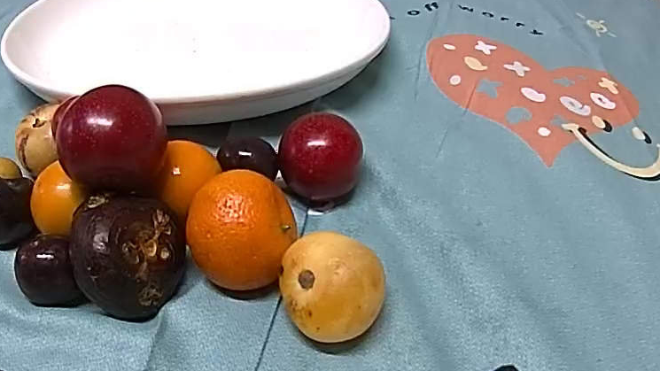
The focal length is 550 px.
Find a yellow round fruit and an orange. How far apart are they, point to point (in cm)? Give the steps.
Yellow round fruit: at (334, 277), depth ≈ 17.6 cm
Orange: at (241, 226), depth ≈ 18.9 cm
Offset across the image ≈ 3.5 cm
Depth offset = 18.9 - 17.6 = 1.3 cm
Straight-line distance = √(offset across the image² + depth offset²) = √(3.5² + 1.3²) = 3.7 cm
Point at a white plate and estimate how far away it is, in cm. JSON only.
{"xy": [216, 38], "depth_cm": 36.5}
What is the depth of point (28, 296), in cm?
19.5
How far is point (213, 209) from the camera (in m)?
0.193
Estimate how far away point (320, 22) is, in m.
0.376
